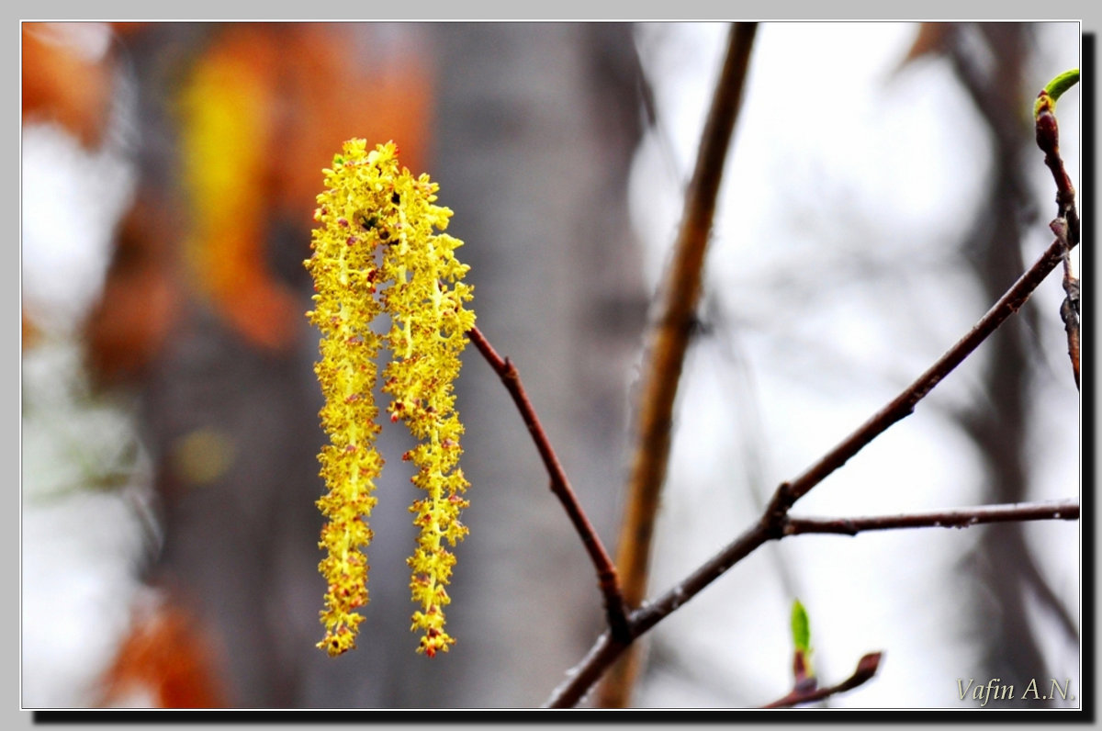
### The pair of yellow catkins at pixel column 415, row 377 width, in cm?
I'd say 1.6 centimeters.

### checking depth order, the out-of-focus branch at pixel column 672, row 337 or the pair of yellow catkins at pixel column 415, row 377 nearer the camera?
the pair of yellow catkins

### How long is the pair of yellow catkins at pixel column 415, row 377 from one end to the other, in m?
It's 0.060 meters long.

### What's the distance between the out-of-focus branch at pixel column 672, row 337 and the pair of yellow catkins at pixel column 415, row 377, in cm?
Around 5.2 centimeters, point to point.

